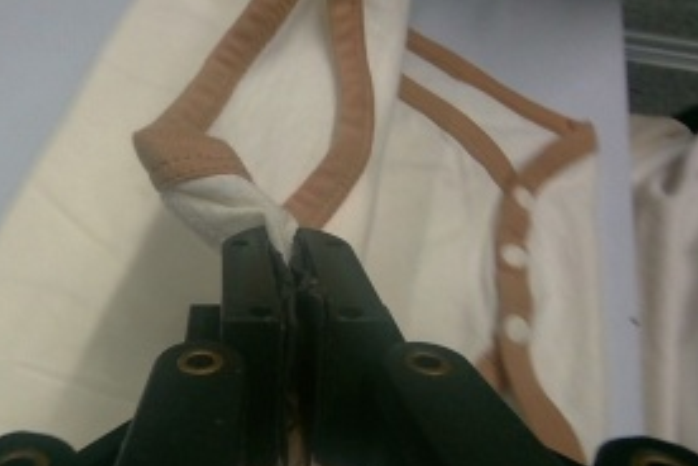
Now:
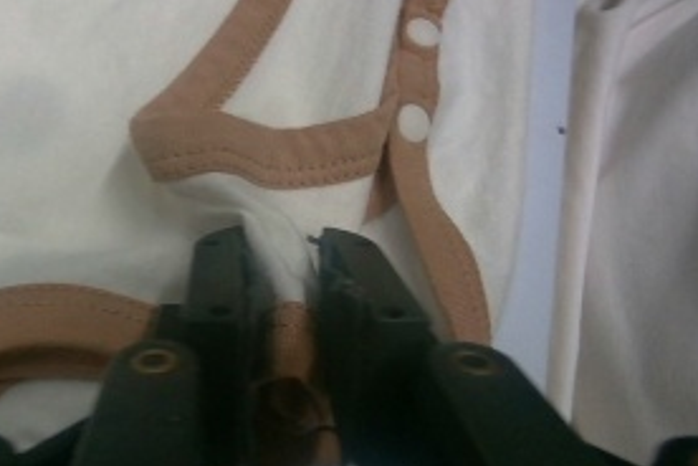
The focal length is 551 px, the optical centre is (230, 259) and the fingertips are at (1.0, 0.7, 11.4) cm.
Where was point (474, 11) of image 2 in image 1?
[550, 231]
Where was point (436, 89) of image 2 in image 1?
[529, 300]
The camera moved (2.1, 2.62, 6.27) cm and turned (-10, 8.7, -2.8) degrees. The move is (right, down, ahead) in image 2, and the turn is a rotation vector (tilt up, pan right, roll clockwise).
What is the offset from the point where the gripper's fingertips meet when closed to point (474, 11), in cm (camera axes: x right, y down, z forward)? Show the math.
Match in image 1: (550, 231)
Lens distortion: small
Corrected for the turn = (550, 231) rotated by (10, -8.7, 2.8) degrees = (455, 151)
Shift in y = 151 − 11 = 140 px
Pixels from centre = 151 − 259 = -108 px
Depth = (focal length × move down − pixels from centre × move ahead) / shift = (551 × 2.62 − (-108) × 6.27) / 140 = (1443.62 − (-677.16)) / 140 = 2120.78 / 140 = 15.1 cm
Right of the camera = (x − centre x) × depth / focal length = (474 − 230) × 15.1 / 551 = 6.7 cm
Down from the camera = (y − centre y) × depth / focal length = (11 − 259) × 15.1 / 551 = -6.8 cm
Offset = (right, down, depth) − fingertips = (6.7, -6.8, 15.1) − (1.0, 0.7, 11.4) = (5.7, -7.5, 3.7) cm
If I closed now, would that point be between the fingertips? no
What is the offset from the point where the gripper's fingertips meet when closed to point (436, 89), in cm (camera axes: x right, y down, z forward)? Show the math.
Match in image 1: (529, 300)
Lens distortion: small
Corrected for the turn = (529, 300) rotated by (10, -8.7, 2.8) degrees = (428, 216)
Shift in y = 216 − 89 = 127 px
Pixels from centre = 216 − 259 = -43 px
Depth = (focal length × move down − pixels from centre × move ahead) / shift = (551 × 2.62 − (-43) × 6.27) / 127 = (1443.62 − (-269.61)) / 127 = 1713.23 / 127 = 13.5 cm
Right of the camera = (x − centre x) × depth / focal length = (436 − 230) × 13.5 / 551 = 5.0 cm
Down from the camera = (y − centre y) × depth / focal length = (89 − 259) × 13.5 / 551 = -4.2 cm
Offset = (right, down, depth) − fingertips = (5.0, -4.2, 13.5) − (1.0, 0.7, 11.4) = (4.0, -4.9, 2.1) cm
If I closed now, would that point be between the fingertips? no
